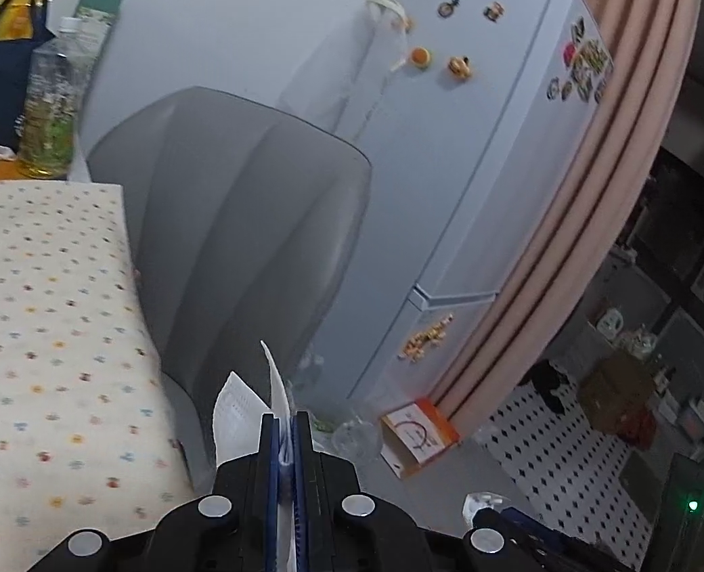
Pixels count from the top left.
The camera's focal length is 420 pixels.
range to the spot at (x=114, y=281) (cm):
35
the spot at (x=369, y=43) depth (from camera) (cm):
106
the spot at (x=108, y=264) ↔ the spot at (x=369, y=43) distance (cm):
102
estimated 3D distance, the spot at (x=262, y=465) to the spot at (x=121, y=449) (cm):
18
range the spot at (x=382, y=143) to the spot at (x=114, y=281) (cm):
88
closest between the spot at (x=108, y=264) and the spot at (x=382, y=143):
spot at (x=108, y=264)
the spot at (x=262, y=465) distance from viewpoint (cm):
9
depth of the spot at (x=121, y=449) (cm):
21
